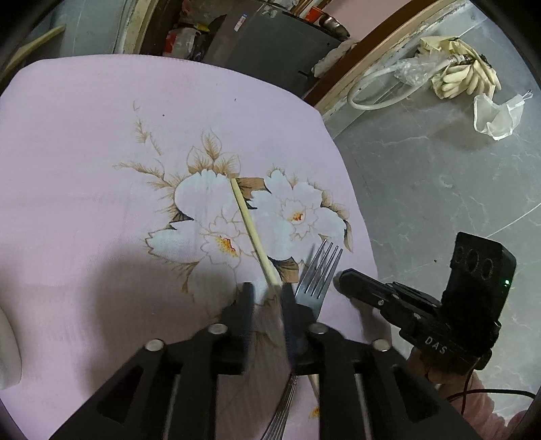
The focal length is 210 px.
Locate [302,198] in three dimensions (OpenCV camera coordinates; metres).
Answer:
(0.032, -0.034, 0.187)

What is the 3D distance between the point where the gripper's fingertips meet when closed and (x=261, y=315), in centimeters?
1.7

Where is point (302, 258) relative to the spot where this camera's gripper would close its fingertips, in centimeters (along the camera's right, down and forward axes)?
(2.7, -1.7, 2.9)

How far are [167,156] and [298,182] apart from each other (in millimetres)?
120

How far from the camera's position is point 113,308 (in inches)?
3.22

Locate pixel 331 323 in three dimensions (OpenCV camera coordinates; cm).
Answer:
(5.0, 6.8, 14.7)

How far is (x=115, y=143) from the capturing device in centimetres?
11.0

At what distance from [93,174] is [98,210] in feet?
0.090

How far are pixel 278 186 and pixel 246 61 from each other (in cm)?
90.7

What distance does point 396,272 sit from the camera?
570 millimetres

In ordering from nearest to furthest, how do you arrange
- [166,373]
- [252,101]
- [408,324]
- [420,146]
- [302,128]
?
[166,373] < [408,324] < [252,101] < [302,128] < [420,146]

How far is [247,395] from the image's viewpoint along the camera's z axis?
9.5 cm

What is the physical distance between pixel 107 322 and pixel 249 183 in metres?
0.138

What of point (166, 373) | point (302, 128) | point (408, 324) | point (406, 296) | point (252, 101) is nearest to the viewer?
point (166, 373)

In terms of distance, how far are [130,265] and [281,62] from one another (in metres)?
1.053

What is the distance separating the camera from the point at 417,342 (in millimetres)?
104

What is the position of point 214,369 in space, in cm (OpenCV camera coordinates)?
(-1.9, 4.7, 6.1)

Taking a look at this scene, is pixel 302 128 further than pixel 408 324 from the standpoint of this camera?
Yes

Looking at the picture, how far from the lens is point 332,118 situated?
2.264 ft

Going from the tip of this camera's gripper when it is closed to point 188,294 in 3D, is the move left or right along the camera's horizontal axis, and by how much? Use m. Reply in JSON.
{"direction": "left", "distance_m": 0.044}

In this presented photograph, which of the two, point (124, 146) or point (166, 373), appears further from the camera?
point (124, 146)

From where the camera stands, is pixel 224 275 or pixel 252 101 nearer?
pixel 224 275

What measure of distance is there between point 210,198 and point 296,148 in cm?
12.6

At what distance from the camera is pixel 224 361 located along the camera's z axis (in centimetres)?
6.6

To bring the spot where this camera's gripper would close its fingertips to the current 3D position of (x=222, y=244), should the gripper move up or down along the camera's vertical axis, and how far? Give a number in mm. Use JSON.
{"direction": "up", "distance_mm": 29}

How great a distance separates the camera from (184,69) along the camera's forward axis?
165 millimetres

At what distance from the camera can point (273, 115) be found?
21.4 cm
